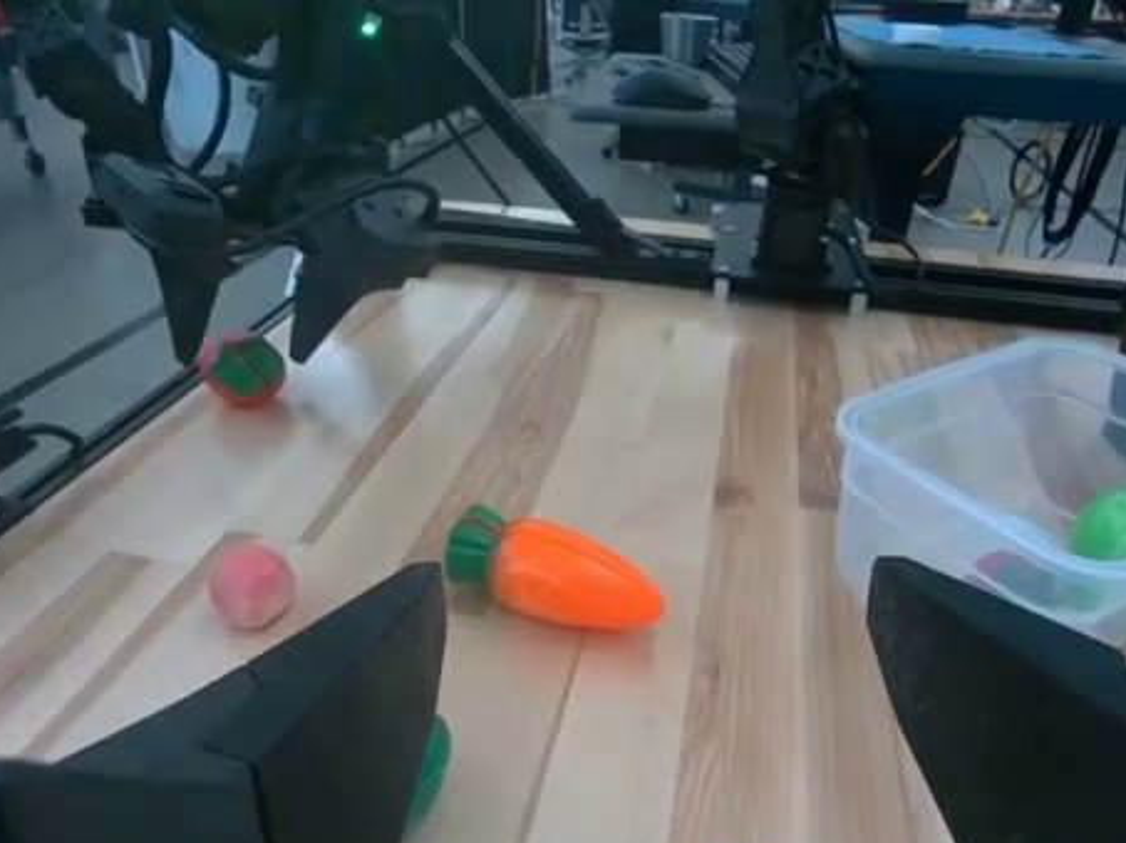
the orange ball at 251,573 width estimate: 3.2 cm
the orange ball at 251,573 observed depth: 31.8 cm
